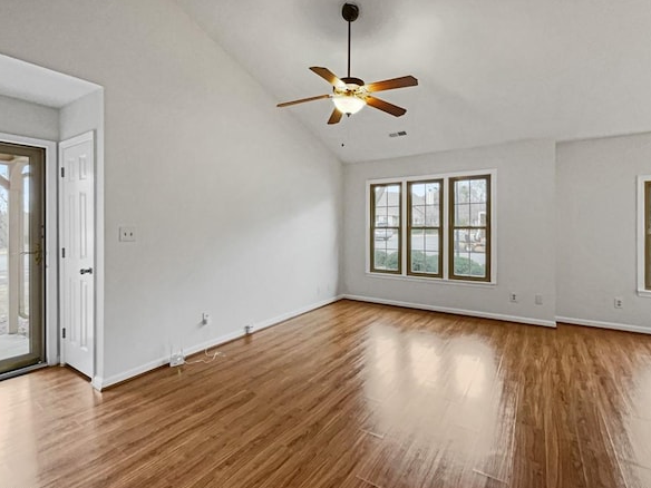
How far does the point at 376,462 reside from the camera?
2.07 meters

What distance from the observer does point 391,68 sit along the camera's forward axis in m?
3.90

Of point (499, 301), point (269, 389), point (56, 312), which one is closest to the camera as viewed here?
point (269, 389)

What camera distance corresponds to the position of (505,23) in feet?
10.0

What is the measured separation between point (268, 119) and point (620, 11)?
3.93m

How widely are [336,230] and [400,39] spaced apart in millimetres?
3606

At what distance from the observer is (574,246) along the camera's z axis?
4.87 meters

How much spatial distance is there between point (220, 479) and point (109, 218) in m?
2.36

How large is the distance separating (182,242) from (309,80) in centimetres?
263

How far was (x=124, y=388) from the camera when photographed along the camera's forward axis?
10.1 feet

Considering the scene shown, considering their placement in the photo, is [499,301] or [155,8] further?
[499,301]

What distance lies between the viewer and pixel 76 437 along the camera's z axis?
7.81 feet

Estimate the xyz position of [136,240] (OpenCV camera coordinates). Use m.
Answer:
(-1.82, -0.04, 3.28)

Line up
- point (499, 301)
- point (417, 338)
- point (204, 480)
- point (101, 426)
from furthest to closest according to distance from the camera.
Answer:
1. point (499, 301)
2. point (417, 338)
3. point (101, 426)
4. point (204, 480)

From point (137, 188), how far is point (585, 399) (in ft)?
14.6

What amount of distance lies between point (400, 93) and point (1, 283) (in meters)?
4.85

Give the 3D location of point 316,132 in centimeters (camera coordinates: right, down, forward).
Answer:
(-15, -192, 566)

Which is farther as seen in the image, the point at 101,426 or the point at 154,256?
the point at 154,256

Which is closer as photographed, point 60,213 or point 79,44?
point 79,44

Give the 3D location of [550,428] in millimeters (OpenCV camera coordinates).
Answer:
(1624, 1328, 2361)

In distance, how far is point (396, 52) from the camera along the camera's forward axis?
365 centimetres

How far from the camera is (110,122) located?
120 inches

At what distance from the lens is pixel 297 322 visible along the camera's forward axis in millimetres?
5060
